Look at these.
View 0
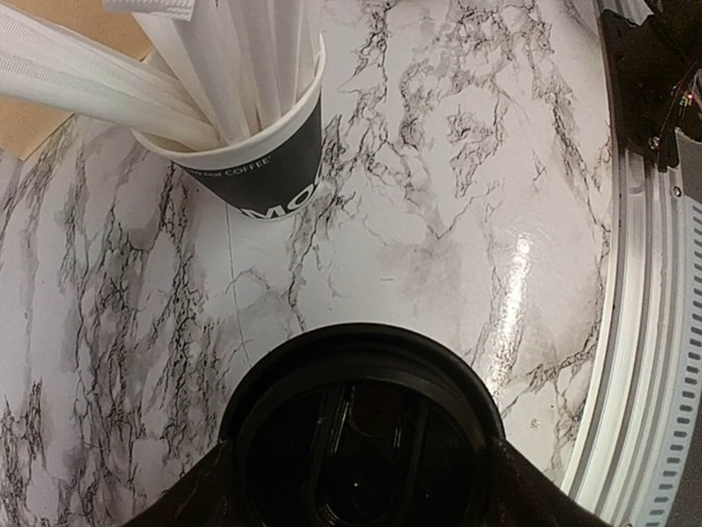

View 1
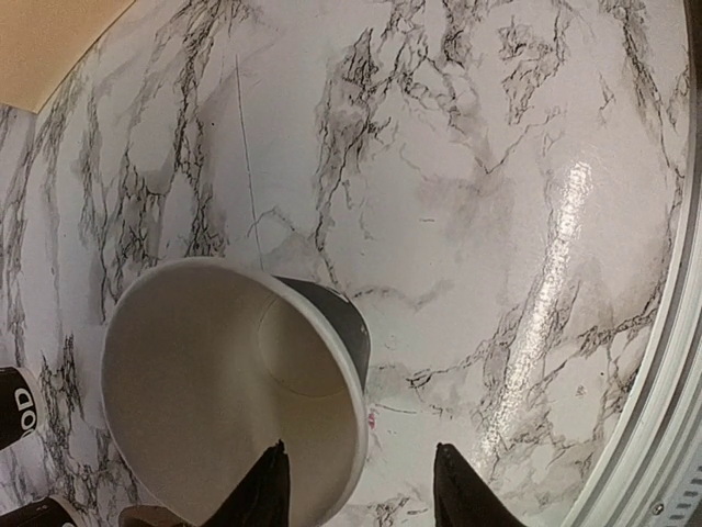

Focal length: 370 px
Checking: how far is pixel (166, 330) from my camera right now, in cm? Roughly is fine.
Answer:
12
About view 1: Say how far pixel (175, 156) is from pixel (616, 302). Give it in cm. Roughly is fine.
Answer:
28
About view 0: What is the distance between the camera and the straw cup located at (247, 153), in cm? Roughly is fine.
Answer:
13
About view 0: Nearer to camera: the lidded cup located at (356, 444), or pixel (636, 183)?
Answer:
lidded cup located at (356, 444)
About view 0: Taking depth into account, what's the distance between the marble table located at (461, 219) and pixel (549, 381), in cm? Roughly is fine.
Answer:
12
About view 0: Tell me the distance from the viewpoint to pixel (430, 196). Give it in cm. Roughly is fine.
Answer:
23
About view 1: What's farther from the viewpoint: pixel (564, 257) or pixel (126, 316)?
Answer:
pixel (564, 257)
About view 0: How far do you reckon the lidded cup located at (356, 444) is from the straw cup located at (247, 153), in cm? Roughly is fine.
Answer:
11
